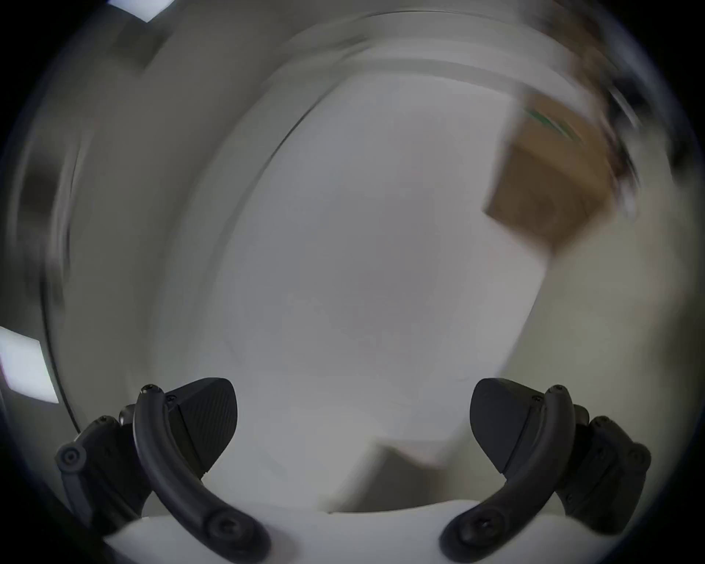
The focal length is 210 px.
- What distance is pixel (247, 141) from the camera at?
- 2.14 m, roughly.
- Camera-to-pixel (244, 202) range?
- It's about 2.07 m away.
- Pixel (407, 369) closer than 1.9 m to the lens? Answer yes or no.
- yes
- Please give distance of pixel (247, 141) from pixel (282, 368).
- Looks like 2.78 m.
